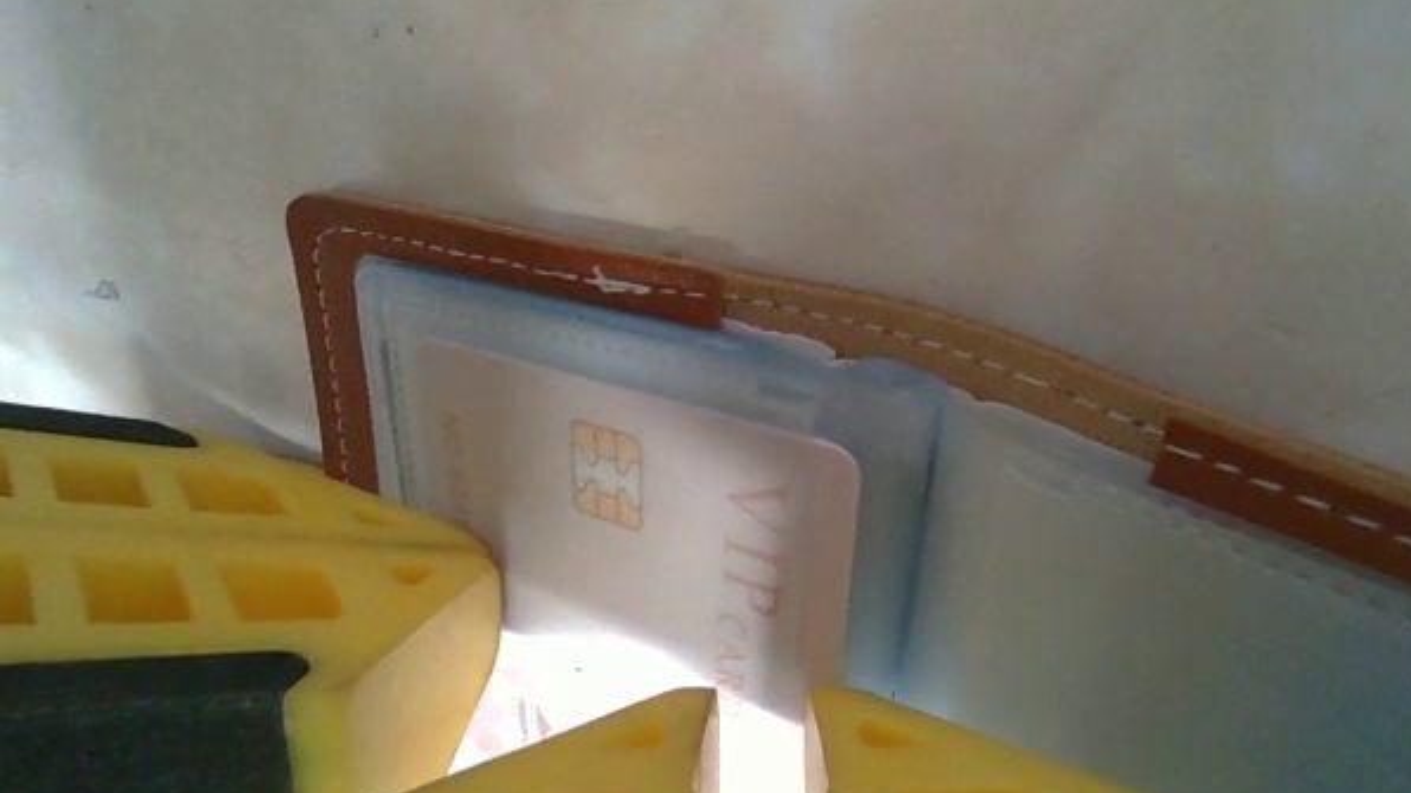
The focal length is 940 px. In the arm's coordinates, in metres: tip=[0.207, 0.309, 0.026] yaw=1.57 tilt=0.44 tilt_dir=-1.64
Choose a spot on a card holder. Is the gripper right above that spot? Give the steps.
Card holder: at (1239, 619)
Spot straight below the gripper: (786, 695)
Offset right in the picture ≈ 0.040 m
Offset up in the picture ≈ 0.018 m
Picture right, in the arm's axes = (cos(yaw), sin(yaw)) = (cos(1.57), sin(1.57)) = (0.001, 1.000)
Picture up, in the arm's axes = (-sin(yaw), cos(yaw)) = (-1.000, 0.001)
Move = offset right * picture right + offset up * picture up = 0.040 * (0.001, 1.000) + 0.018 * (-1.000, 0.001) = (-0.018, 0.040) m
Target = tip + move = (0.207, 0.309) + (-0.018, 0.040) = (0.189, 0.349) m
Length of the move = sqrt((-0.018)^2 + 0.040^2) = 0.044 m
Lined up (within 0.02 m)? 0.044 >= 0.02, so no
